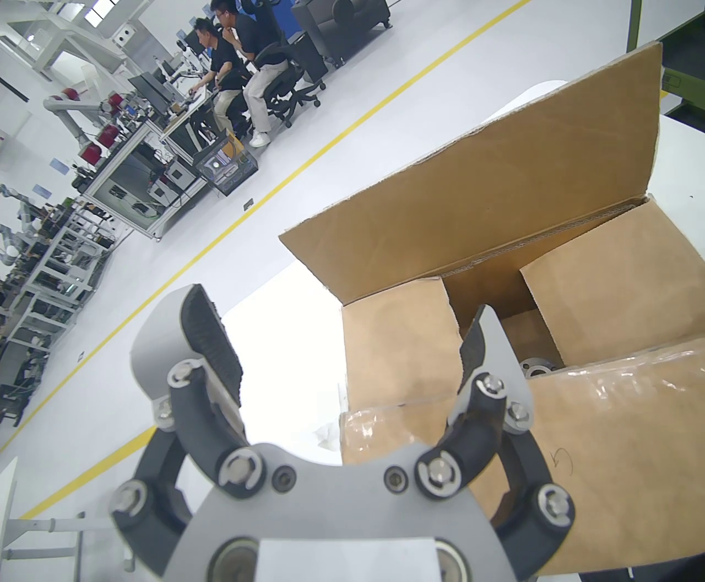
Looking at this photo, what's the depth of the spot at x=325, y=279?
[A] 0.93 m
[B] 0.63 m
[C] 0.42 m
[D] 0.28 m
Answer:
[D]
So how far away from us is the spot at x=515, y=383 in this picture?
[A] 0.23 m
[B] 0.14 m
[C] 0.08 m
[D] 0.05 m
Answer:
[C]
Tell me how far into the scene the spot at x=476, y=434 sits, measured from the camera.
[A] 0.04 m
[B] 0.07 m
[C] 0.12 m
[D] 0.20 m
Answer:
[B]
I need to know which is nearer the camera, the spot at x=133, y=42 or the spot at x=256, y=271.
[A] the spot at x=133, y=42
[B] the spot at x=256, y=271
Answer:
[B]
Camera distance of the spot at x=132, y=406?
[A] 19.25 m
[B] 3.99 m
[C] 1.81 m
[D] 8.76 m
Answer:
[C]
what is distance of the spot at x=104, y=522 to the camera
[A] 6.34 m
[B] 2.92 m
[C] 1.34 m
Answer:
[C]
